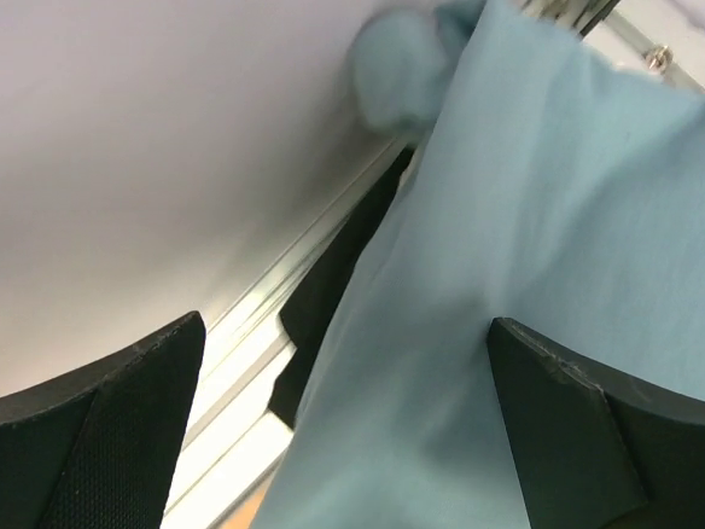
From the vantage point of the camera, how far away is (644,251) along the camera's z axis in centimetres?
15.4

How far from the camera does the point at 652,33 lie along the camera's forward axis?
238mm

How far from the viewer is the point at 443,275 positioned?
5.66 inches

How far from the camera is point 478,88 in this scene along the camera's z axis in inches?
5.70

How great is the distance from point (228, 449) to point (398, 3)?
0.713 ft

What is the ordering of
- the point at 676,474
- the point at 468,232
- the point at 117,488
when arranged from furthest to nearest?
1. the point at 468,232
2. the point at 117,488
3. the point at 676,474

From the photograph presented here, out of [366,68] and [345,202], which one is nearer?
[366,68]

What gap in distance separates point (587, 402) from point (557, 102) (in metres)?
0.104

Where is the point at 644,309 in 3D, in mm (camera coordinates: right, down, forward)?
(95, 15, 152)

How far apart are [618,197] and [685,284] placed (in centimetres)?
3.6

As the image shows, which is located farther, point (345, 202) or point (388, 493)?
point (345, 202)

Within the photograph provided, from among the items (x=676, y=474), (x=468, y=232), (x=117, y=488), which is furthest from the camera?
(x=468, y=232)

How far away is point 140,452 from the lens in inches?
4.15

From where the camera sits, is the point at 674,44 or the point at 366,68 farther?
the point at 674,44

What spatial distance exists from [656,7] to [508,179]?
173 millimetres

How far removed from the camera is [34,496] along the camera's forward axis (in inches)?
2.78

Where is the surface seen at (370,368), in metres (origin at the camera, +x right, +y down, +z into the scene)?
(0.006, 0.033, 0.148)

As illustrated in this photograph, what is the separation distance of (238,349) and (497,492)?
151mm

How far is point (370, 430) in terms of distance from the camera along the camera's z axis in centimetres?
14.8

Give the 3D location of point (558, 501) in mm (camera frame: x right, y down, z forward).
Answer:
(46, 52, 102)

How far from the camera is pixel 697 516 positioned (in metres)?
0.063

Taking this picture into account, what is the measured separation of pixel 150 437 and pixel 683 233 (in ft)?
0.565

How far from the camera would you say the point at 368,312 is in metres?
0.145
